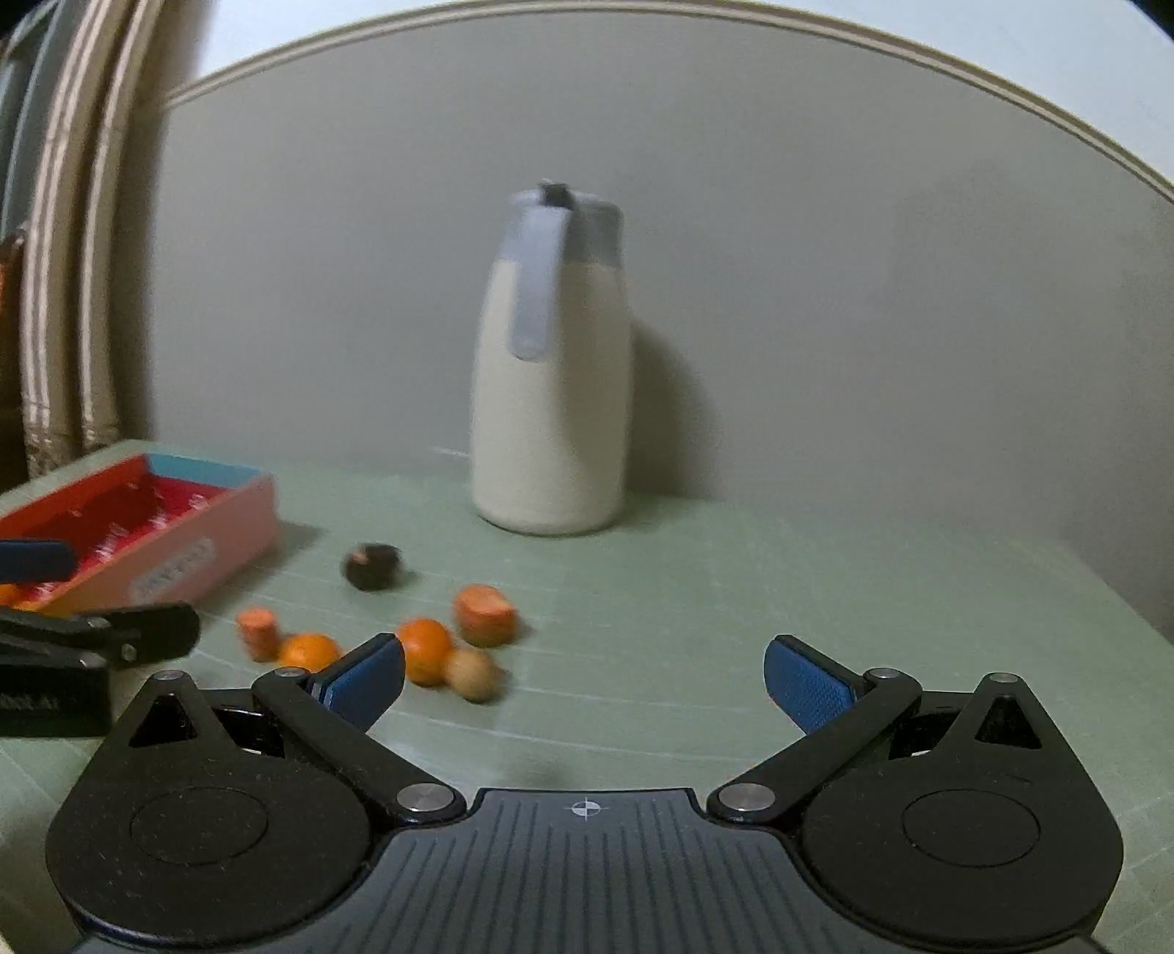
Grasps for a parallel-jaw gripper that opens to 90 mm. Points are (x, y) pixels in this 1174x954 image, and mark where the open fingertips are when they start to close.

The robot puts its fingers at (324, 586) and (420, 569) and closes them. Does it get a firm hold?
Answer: Yes

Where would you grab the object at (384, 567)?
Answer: [[311, 589], [434, 571]]

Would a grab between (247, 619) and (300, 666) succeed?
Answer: Yes

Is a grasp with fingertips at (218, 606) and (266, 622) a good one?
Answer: No

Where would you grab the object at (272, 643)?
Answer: [[227, 655], [298, 637]]

